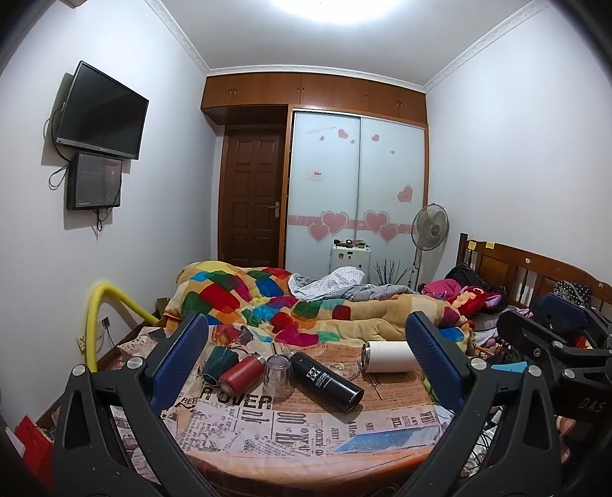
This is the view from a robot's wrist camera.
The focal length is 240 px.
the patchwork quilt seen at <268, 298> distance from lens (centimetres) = 117.2
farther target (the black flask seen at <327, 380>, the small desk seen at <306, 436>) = black flask
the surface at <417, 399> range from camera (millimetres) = 420
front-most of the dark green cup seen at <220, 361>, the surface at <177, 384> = surface at <177, 384>
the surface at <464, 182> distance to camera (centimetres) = 164.4
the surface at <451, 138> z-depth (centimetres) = 175.9
